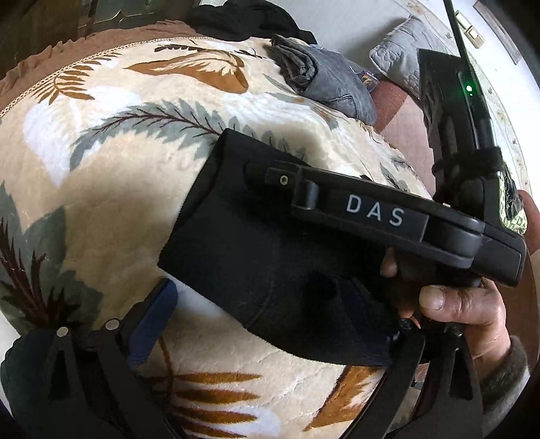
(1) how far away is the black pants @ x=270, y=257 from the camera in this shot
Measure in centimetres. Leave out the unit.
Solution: 12.8
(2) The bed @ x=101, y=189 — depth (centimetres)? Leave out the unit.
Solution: 10.3
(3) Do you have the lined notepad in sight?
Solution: no
